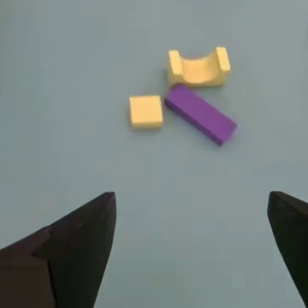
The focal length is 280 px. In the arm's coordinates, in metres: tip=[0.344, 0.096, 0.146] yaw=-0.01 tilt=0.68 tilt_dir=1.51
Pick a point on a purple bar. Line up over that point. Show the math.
Purple bar: pixel (201, 113)
Going straight down, the gripper lands at: (169, 227)
Offset right in the picture ≈ 0.032 m
Offset up in the picture ≈ 0.109 m
Picture right, in the arm's axes = (cos(yaw), sin(yaw)) = (cos(-0.01), sin(-0.01)) = (1.000, -0.010)
Picture up, in the arm's axes = (-sin(yaw), cos(yaw)) = (0.010, 1.000)
Move = offset right × picture right + offset up × picture up = 0.032 × (1.000, -0.010) + 0.109 × (0.010, 1.000) = (0.033, 0.109) m
New position = tip + move = (0.344, 0.096) + (0.033, 0.109) = (0.377, 0.205) m
Distance to move = √(0.033² + 0.109²) = 0.114 m
Lined up before the move (within 0.02 m)? 0.114 ≥ 0.02, so no
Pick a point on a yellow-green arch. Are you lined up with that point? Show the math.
Yellow-green arch: pixel (199, 69)
Going straight down, the gripper lands at: (169, 227)
Offset right in the picture ≈ 0.032 m
Offset up in the picture ≈ 0.161 m
Picture right, in the arm's axes = (cos(yaw), sin(yaw)) = (cos(-0.01), sin(-0.01)) = (1.000, -0.010)
Picture up, in the arm's axes = (-sin(yaw), cos(yaw)) = (0.010, 1.000)
Move = offset right × picture right + offset up × picture up = 0.032 × (1.000, -0.010) + 0.161 × (0.010, 1.000) = (0.034, 0.161) m
New position = tip + move = (0.344, 0.096) + (0.034, 0.161) = (0.378, 0.257) m
Distance to move = √(0.034² + 0.161²) = 0.165 m
Lined up (within 0.02 m)? 0.165 ≥ 0.02, so no
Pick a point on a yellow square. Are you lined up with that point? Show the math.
Yellow square: pixel (145, 111)
Going straight down, the gripper lands at: (169, 227)
Offset right in the picture ≈ -0.023 m
Offset up in the picture ≈ 0.109 m
Picture right, in the arm's axes = (cos(yaw), sin(yaw)) = (cos(-0.01), sin(-0.01)) = (1.000, -0.010)
Picture up, in the arm's axes = (-sin(yaw), cos(yaw)) = (0.010, 1.000)
Move = offset right × picture right + offset up × picture up = -0.023 × (1.000, -0.010) + 0.109 × (0.010, 1.000) = (-0.022, 0.109) m
New position = tip + move = (0.344, 0.096) + (-0.022, 0.109) = (0.322, 0.205) m
Distance to move = √((-0.022)² + 0.109²) = 0.111 m
Lined up (within 0.02 m)? 0.111 ≥ 0.02, so no
